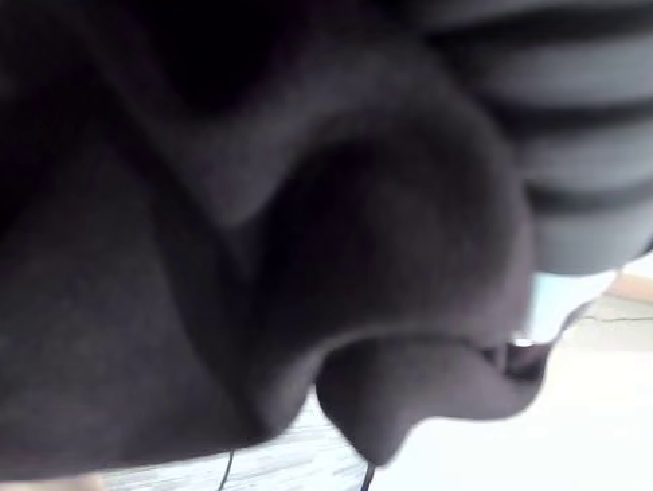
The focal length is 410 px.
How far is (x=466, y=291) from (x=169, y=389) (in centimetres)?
5.5

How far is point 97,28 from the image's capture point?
0.061 metres

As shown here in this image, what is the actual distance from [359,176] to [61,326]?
54 mm

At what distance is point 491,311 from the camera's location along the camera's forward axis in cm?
6.9

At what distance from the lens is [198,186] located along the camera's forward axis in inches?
2.47

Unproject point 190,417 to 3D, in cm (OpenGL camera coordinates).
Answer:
(-2.6, -3.3, -7.5)

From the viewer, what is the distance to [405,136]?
6.3 cm

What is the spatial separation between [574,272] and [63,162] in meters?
0.089

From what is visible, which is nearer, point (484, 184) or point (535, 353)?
point (484, 184)

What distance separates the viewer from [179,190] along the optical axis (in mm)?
64

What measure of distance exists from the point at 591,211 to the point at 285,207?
0.048 m

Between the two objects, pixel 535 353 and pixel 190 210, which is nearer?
pixel 190 210

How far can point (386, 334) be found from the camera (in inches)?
2.73

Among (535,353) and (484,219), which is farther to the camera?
(535,353)

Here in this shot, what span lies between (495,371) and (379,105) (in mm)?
57

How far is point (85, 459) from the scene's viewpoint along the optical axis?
74mm

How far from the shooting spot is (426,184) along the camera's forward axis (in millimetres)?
63

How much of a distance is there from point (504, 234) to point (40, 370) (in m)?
0.079

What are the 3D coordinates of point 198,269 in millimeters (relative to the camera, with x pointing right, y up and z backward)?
(-22, -4, -68)

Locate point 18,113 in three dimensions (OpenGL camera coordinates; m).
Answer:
(-0.051, 0.022, -0.065)

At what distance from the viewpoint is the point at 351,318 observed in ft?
0.216
